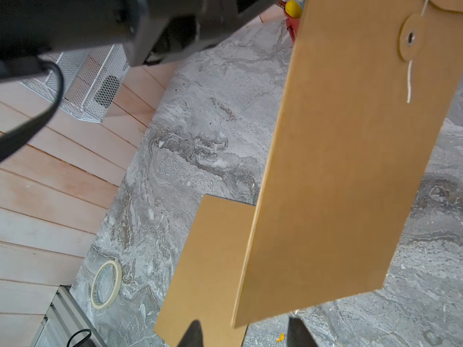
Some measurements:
Need depth of the file bag @ (349,158) from the camera.
A) 4 cm
B) 7 cm
C) 13 cm
D) 2 cm
C) 13 cm
Looking at the image, how far left or right of the fingertips is the file bag @ (349,158)?
A) right: 5 cm
B) left: 5 cm
A) right: 5 cm
In the gripper frame, how far must I translate up or down so I'm aligned with the file bag @ (349,158)?
A) up: 4 cm
B) down: 4 cm
A) up: 4 cm
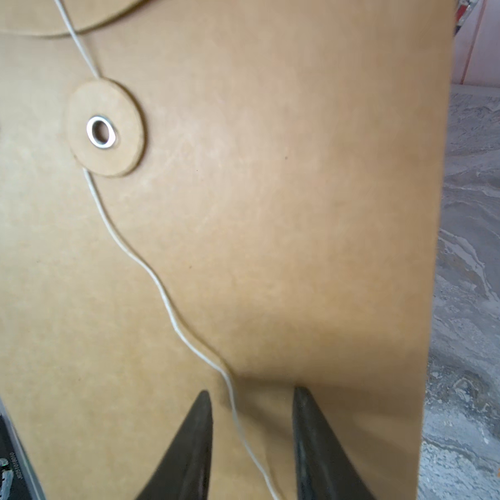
Need depth of the button disc @ (105,129) from the camera.
A) 12 cm
B) 8 cm
C) 5 cm
D) 19 cm
B) 8 cm
Looking at the image, how far left or right of the fingertips is the button disc @ (105,129)?
A) right: 4 cm
B) left: 4 cm
B) left: 4 cm
In the gripper frame, how far must I translate up or down so I'm aligned with the button disc @ (105,129)?
A) down: 8 cm
B) up: 8 cm
B) up: 8 cm
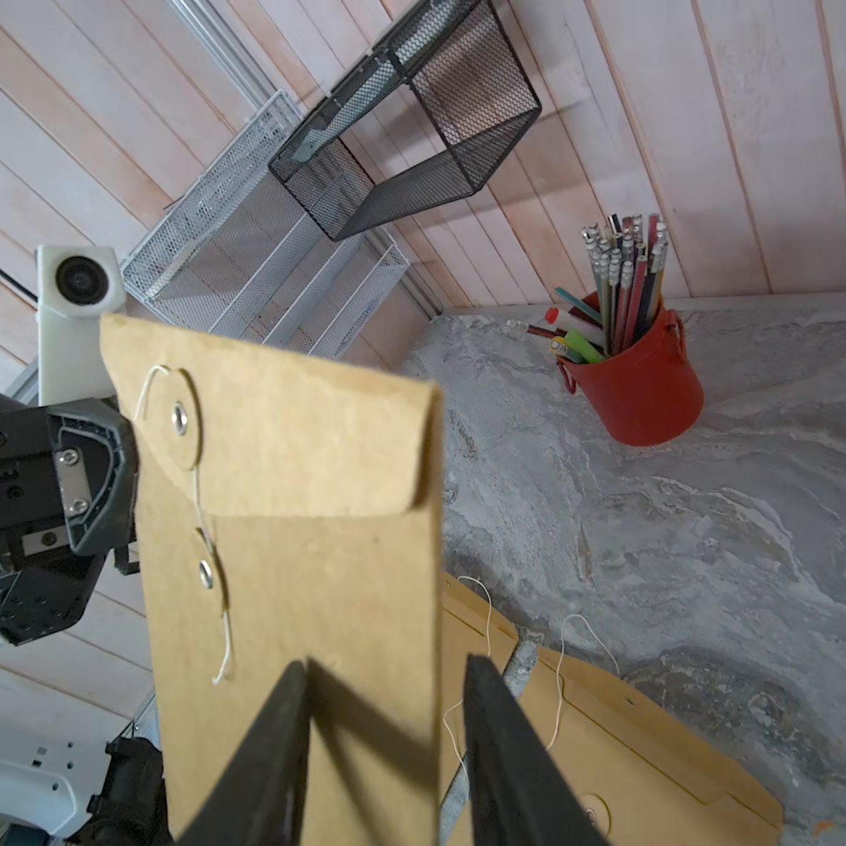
Need depth of the red pen pot @ (639,381) from the camera.
A) 117 cm
B) 199 cm
C) 41 cm
D) 69 cm
C) 41 cm
Looking at the image, how far left or right of the fingertips is the red pen pot @ (639,381)?
A) left: 21 cm
B) right: 21 cm
B) right: 21 cm
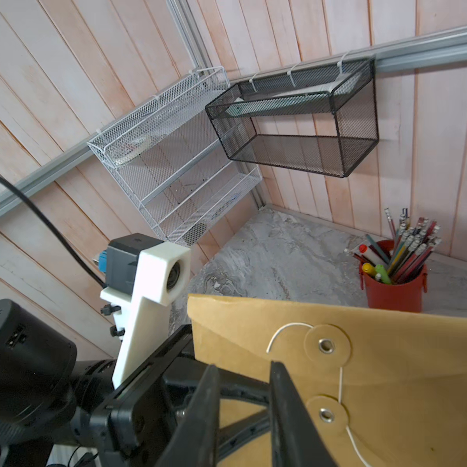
Need depth of the top round button @ (327,346) from the camera.
A) 14 cm
B) 49 cm
C) 26 cm
D) 7 cm
A) 14 cm
Looking at the image, how far left or right of the fingertips is the top round button @ (327,346)?
A) left: 4 cm
B) right: 4 cm
B) right: 4 cm
